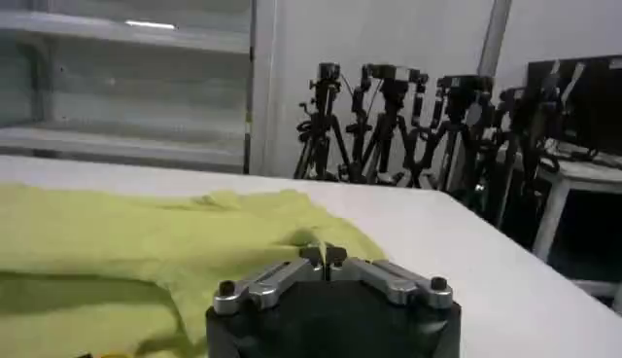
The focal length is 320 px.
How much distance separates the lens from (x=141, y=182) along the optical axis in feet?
1.808

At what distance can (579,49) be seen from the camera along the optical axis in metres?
1.627

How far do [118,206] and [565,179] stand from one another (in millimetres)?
1415

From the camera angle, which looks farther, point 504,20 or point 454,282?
point 504,20

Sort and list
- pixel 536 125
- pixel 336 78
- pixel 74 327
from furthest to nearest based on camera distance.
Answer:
pixel 536 125, pixel 336 78, pixel 74 327

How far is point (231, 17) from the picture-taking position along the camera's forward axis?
4.489 feet

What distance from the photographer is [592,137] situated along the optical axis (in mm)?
1296

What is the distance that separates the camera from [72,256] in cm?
29.2

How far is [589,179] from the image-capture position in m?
1.167

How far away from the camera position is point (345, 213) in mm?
509

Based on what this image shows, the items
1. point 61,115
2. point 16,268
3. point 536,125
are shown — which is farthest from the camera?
point 61,115

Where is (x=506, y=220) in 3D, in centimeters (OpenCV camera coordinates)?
(77.9, 14.2, 129.8)

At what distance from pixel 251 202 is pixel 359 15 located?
1380mm

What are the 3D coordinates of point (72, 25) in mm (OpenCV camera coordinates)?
(-731, -479, 959)

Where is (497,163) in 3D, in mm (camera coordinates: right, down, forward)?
(764, -89, 1342)

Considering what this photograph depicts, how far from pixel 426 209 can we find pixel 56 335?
0.513 meters

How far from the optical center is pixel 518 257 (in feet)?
1.361

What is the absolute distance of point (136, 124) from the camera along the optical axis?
1418 mm

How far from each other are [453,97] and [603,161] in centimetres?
80.3

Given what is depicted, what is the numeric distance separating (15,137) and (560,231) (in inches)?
79.10

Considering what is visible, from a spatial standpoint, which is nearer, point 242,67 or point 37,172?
point 37,172

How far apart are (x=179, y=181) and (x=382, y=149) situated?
89.4 centimetres

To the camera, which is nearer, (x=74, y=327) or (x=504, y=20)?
(x=74, y=327)
